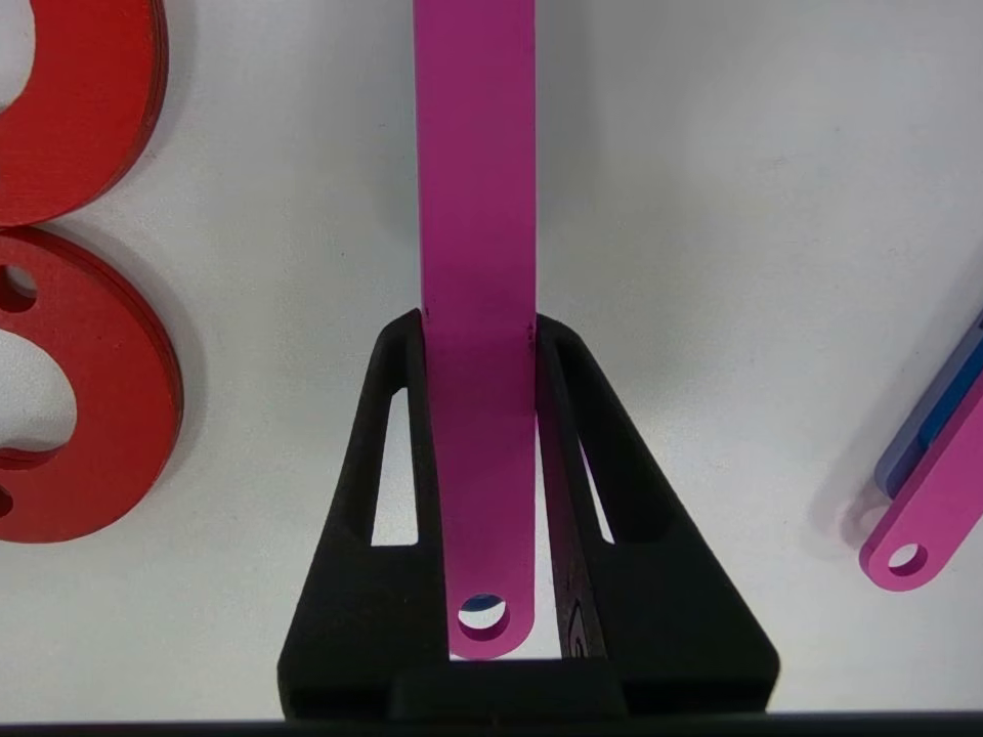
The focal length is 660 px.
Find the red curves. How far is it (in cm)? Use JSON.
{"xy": [80, 379], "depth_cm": 13.5}
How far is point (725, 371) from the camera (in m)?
0.149
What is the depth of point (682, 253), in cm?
13.9
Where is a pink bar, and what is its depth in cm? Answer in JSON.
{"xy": [475, 205], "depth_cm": 11.1}
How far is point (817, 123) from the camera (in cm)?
13.1
